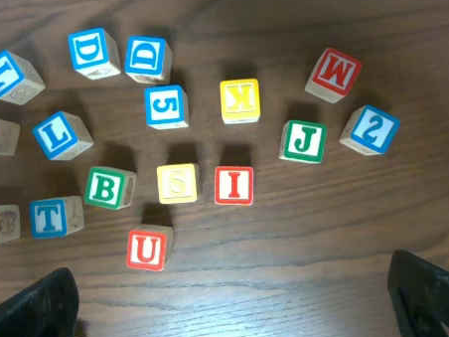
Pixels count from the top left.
Query: To set a sponge in the same half of the image as the blue block at (50,227), should the robot put it in the right or left half?
Result: Left
Query: Which horizontal direction in the camera image points from the blue block at (50,227) toward the yellow block at (178,176): right or left?
Result: Right
Query: If the image is revealed gradually from the bottom up, which of the yellow block at (178,176) or the yellow-edged block at (239,90) appears first?
Result: The yellow block
